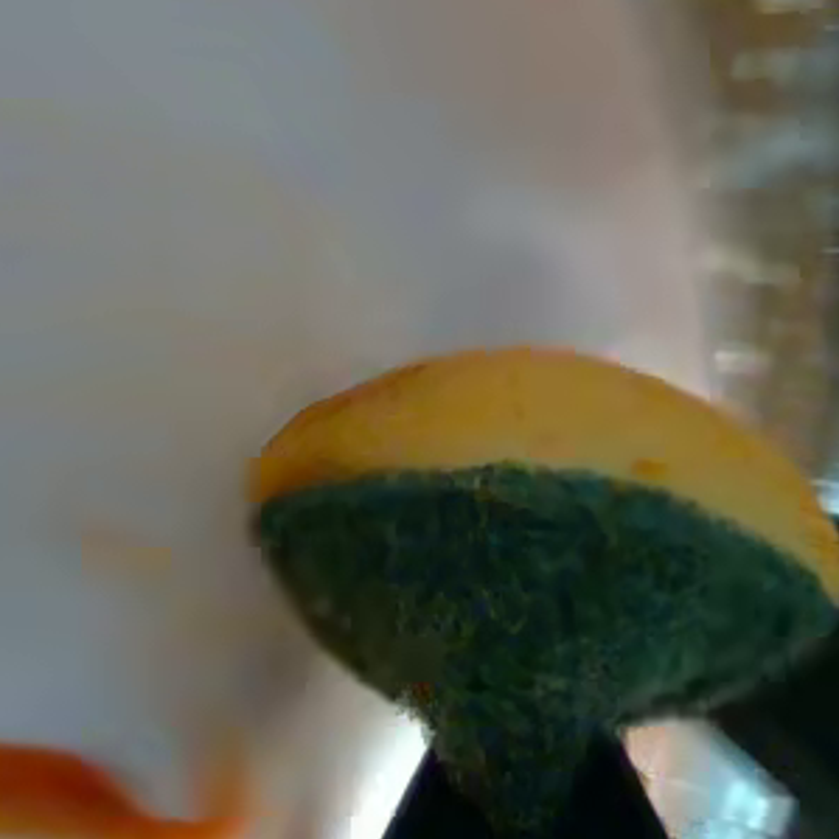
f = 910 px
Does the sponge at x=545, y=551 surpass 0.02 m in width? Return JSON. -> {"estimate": true}
